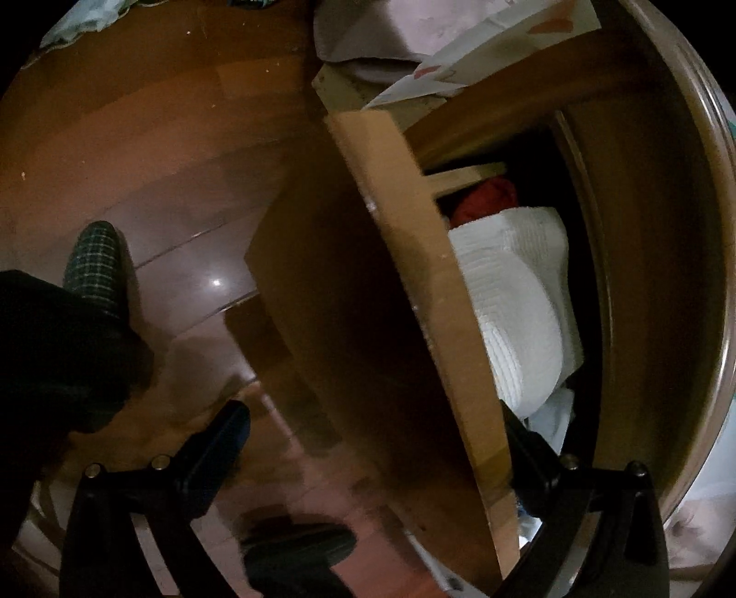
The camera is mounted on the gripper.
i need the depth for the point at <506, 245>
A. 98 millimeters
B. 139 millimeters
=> B
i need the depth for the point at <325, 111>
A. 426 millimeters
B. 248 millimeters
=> A
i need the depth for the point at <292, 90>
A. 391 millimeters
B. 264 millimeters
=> A
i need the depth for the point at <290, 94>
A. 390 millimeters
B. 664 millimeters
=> A
